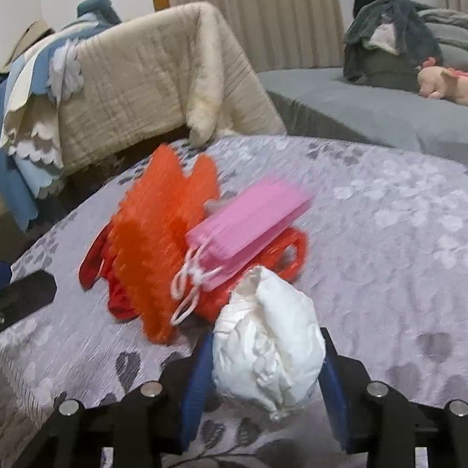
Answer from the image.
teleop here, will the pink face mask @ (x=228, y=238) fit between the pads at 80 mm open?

Yes

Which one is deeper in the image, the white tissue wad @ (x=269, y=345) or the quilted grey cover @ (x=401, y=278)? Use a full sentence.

Ranking the quilted grey cover @ (x=401, y=278) and the white tissue wad @ (x=269, y=345) by depth, the farther comes out as the quilted grey cover.

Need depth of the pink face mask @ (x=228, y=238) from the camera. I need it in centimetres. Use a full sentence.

The camera sees the pink face mask @ (x=228, y=238) at a depth of 16.4 cm.

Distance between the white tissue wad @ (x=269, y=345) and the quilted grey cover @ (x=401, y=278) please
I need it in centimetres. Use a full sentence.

The segment joining the white tissue wad @ (x=269, y=345) and the quilted grey cover @ (x=401, y=278) has a length of 14.3 cm.

